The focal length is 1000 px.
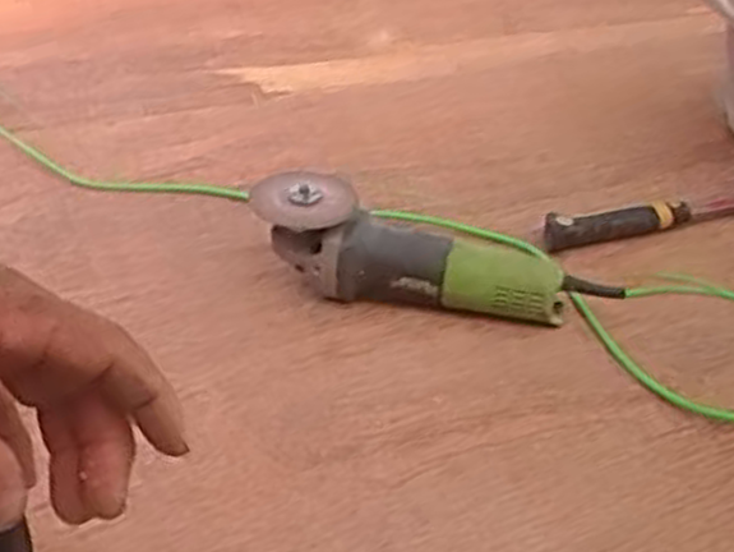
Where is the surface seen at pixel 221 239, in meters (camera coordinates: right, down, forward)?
(-0.148, -0.037, 1.020)

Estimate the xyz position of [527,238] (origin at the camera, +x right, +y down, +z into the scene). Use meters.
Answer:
(0.167, -0.039, 1.033)

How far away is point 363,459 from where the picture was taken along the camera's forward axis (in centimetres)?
77.2

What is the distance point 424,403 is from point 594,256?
278 millimetres

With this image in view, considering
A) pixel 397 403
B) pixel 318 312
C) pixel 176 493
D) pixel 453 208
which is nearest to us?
pixel 176 493

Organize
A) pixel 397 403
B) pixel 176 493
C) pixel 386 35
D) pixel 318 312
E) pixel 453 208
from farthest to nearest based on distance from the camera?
pixel 386 35, pixel 453 208, pixel 318 312, pixel 397 403, pixel 176 493

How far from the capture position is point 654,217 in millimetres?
1049

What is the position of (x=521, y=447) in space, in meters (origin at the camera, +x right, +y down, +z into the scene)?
(0.121, 0.135, 0.785)

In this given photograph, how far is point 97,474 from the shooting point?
1.147 ft

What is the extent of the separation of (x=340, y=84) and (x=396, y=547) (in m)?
0.783

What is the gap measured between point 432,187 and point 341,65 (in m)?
0.310

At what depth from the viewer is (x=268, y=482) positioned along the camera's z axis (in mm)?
749

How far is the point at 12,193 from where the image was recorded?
1.066 m

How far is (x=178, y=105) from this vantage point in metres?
1.232

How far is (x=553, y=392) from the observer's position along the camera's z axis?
0.843m

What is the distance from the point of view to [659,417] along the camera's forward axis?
825 millimetres

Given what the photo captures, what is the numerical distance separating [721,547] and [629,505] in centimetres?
7.0

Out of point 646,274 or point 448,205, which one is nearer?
point 646,274

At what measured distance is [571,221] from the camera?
3.282 ft

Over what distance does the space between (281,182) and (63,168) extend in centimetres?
32.9

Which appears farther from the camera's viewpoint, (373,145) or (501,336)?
(373,145)

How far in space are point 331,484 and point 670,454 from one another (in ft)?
0.893

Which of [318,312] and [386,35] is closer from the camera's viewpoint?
[318,312]
